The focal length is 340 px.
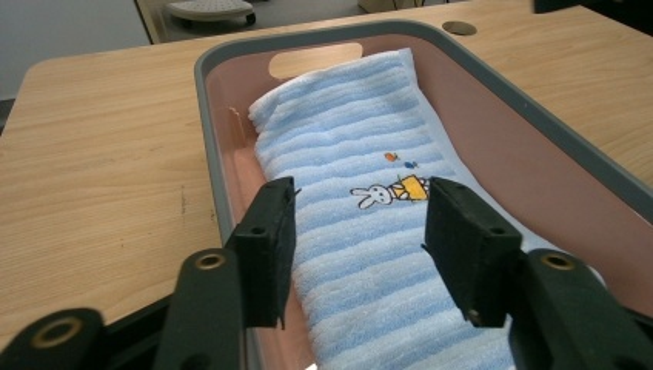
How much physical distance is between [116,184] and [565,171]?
31.9 centimetres

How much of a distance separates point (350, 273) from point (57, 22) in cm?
137.4

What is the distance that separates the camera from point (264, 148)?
0.273 m

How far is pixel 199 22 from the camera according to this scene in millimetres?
1756

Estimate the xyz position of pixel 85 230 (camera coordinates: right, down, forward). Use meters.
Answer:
(-0.176, 0.033, 0.241)

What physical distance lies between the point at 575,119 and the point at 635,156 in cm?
6.1

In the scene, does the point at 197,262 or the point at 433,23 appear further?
the point at 433,23

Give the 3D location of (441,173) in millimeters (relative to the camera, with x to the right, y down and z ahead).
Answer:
(88, -9, 257)

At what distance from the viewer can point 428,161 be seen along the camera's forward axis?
0.263 metres

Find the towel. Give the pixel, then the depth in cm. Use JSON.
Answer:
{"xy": [362, 154], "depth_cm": 26.2}

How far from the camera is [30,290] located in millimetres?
211

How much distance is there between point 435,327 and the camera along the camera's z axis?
177mm

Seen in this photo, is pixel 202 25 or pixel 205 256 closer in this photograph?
pixel 205 256

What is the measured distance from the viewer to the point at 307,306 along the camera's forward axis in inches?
7.46

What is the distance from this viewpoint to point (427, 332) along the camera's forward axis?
17.6 cm

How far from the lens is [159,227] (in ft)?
0.799

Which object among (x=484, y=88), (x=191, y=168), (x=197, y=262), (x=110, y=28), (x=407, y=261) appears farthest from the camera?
(x=110, y=28)

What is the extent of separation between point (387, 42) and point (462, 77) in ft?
0.243
